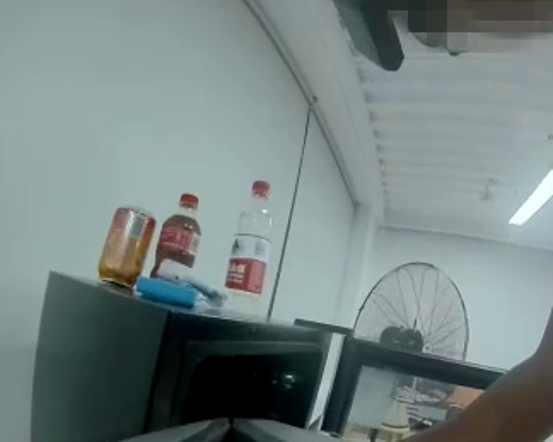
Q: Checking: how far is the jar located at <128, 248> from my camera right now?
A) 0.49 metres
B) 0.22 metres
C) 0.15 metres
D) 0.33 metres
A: D
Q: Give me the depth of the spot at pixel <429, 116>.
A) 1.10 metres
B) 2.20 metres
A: B
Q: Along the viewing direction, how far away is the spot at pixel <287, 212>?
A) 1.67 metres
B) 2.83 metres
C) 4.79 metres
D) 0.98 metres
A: A
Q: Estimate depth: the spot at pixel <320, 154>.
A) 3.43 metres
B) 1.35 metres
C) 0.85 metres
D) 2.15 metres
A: D
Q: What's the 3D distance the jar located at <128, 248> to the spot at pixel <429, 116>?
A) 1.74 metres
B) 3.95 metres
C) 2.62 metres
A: C
